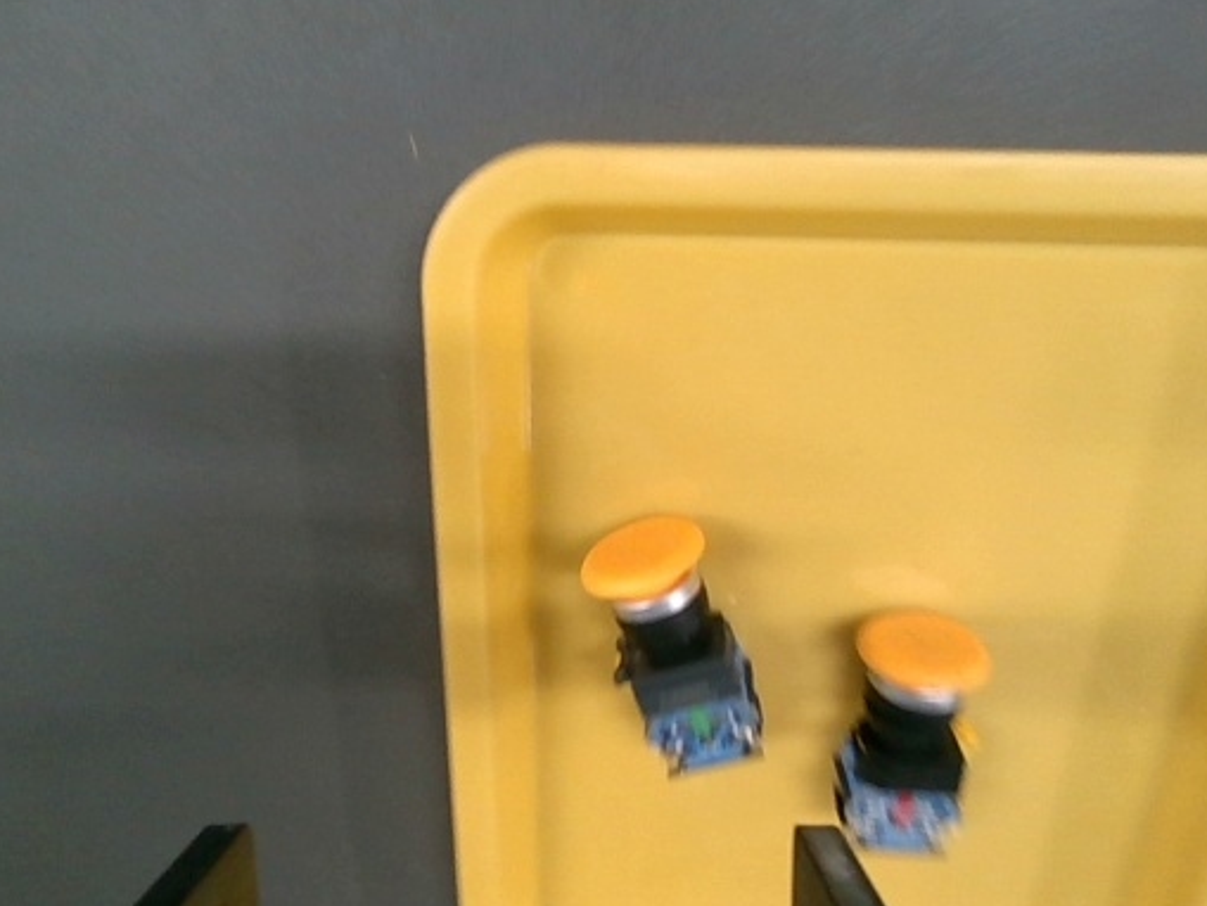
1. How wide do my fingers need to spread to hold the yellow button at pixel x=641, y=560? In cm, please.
Around 3.8 cm, I'd say.
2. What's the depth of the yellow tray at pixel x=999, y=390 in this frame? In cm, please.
Estimated at 27.1 cm.
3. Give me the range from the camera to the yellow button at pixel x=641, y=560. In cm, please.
Around 27.2 cm.
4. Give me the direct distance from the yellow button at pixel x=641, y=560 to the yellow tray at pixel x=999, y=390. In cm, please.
My estimate is 11.8 cm.
